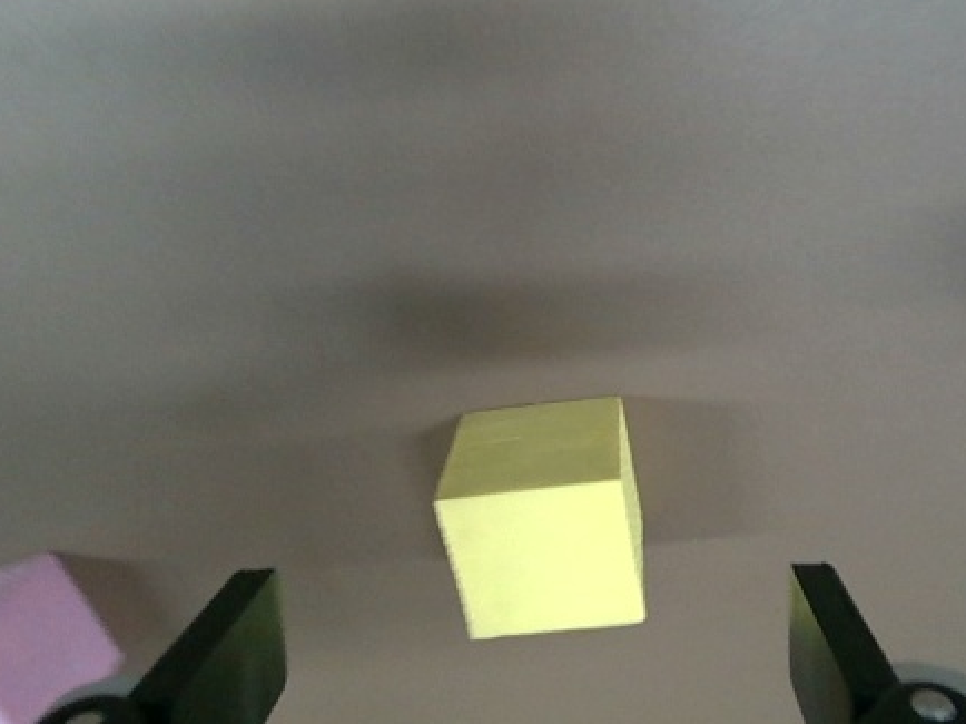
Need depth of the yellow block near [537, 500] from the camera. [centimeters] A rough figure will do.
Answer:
28
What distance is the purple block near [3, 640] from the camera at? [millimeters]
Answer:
339
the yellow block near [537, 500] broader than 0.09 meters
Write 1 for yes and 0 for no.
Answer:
0
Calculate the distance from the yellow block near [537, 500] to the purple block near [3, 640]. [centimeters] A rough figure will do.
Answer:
24
